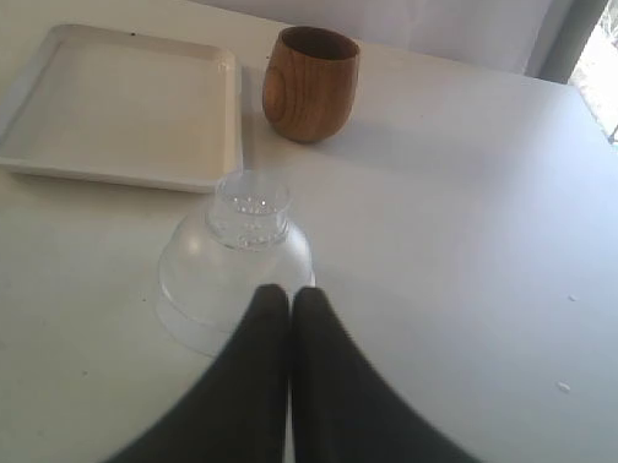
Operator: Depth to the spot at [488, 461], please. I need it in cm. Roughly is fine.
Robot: about 30cm
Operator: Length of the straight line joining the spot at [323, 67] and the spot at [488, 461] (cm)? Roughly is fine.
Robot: about 28cm
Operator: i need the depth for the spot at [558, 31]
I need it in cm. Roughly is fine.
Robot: about 101cm
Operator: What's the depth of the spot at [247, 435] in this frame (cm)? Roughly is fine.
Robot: about 7cm
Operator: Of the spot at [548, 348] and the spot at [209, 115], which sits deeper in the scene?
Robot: the spot at [209, 115]
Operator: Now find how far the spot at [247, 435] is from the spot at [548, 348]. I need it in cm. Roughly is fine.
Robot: about 33cm
